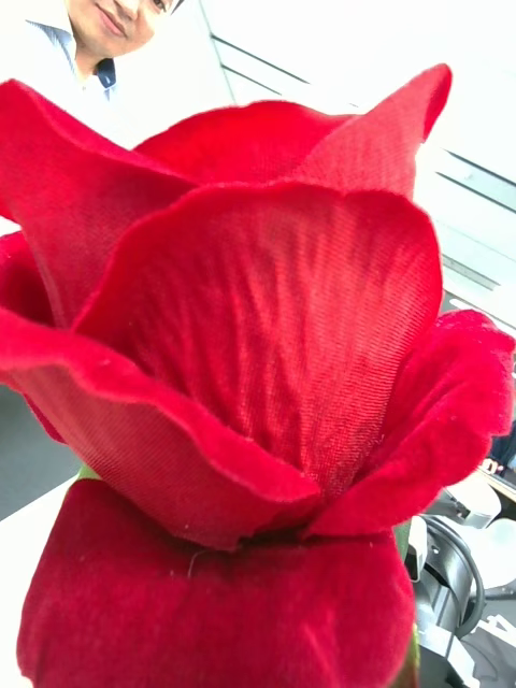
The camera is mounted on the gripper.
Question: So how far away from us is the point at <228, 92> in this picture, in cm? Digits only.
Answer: 367.4

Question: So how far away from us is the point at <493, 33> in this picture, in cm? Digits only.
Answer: 187.2

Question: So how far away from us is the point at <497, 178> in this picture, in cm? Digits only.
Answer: 291.9

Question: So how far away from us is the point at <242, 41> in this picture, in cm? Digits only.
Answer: 292.7

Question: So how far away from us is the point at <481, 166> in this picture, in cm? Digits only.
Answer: 286.5

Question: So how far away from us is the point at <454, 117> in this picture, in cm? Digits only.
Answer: 254.4

